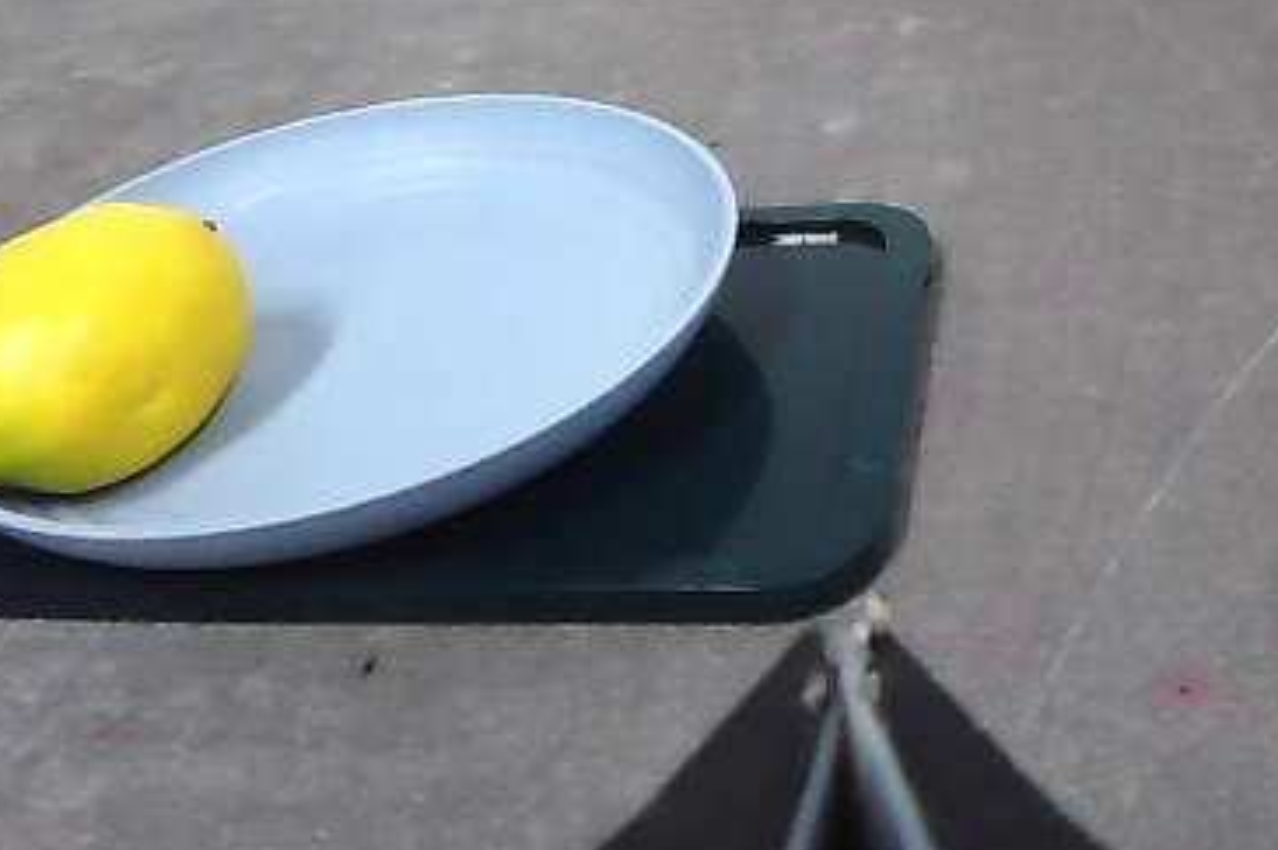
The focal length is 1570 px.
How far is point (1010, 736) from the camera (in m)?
0.28
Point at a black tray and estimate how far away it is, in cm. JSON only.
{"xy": [740, 494], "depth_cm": 34.3}
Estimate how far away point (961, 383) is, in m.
0.38
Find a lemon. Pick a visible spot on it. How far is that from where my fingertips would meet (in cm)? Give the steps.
Where the fingertips would meet: pixel (856, 744), depth ≈ 12.3 cm
Lemon: pixel (89, 344), depth ≈ 33.9 cm
Ahead = object depth - fingertip depth = 33.9 - 12.3 = 21.6 cm
Right of the fingertips ≈ -16.2 cm
Down from the fingertips ≈ -3.4 cm
Distance = sqrt(ahead^2 + right^2 + down^2) = sqrt(21.6^2 + (-16.2)^2 + (-3.4)^2) = 27.2 cm
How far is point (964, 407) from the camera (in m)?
0.37
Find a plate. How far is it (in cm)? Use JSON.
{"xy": [477, 267], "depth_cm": 42.8}
